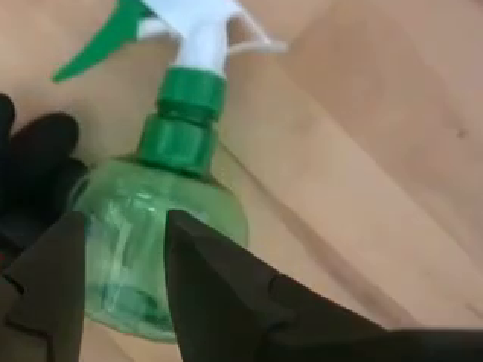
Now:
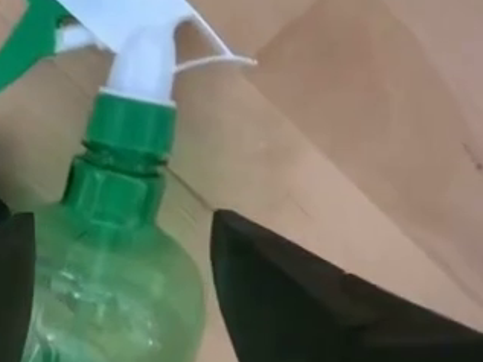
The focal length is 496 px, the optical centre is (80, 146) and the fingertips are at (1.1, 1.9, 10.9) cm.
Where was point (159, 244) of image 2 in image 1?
[212, 180]
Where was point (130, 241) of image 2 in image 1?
[191, 174]
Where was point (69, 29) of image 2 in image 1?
[148, 21]
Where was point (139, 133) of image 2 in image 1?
[200, 92]
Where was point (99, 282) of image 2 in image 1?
[169, 199]
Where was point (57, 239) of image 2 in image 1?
[134, 170]
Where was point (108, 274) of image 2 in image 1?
[175, 194]
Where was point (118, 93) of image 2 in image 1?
[184, 65]
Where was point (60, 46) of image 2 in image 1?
[141, 34]
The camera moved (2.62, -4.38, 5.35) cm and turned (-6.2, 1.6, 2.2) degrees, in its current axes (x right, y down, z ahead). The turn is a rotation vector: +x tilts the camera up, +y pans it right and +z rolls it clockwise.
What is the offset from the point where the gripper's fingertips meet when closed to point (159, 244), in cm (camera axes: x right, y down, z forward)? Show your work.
Same point in image 1: (212, 180)
Lens distortion: small
Without the rotation = (212, 180) rotated by (6.2, -1.6, -2.2) degrees = (197, 121)
Shift in y = 121 - 244 = -123 px
Pixels from centre = 121 - 146 = -25 px
Depth = (focal length * move down - pixels from centre * move ahead) / shift = (496 * (-4.38) - (-25) * 5.35) / (-123) = (-2172.48 - (-133.75)) / (-123) = -2038.73 / (-123) = 16.6 cm
Right of the camera = (x - centre x) * depth / focal length = (159 - 80) * 16.6 / 496 = 2.6 cm
Down from the camera = (y - centre y) * depth / focal length = (244 - 146) * 16.6 / 496 = 3.3 cm
Offset = (right, down, depth) - fingertips = (2.6, 3.3, 16.6) - (1.1, 1.9, 10.9) = (1.5, 1.4, 5.7) cm
Between the fingers? no
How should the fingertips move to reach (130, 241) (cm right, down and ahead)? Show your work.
Same point in image 1: (191, 174)
Lens distortion: small
Without the rotation = (191, 174) rotated by (6.2, -1.6, -2.2) degrees = (177, 116)
Shift in y = 116 - 241 = -125 px
Pixels from centre = 116 - 146 = -30 px
Depth = (focal length * move down - pixels from centre * move ahead) / shift = (496 * (-4.38) - (-30) * 5.35) / (-125) = (-2172.48 - (-160.5)) / (-125) = -2011.98 / (-125) = 16.1 cm
Right of the camera = (x - centre x) * depth / focal length = (130 - 80) * 16.1 / 496 = 1.6 cm
Down from the camera = (y - centre y) * depth / focal length = (241 - 146) * 16.1 / 496 = 3.1 cm
Offset = (right, down, depth) - fingertips = (1.6, 3.1, 16.1) - (1.1, 1.9, 10.9) = (0.5, 1.2, 5.2) cm
Between the fingers? no
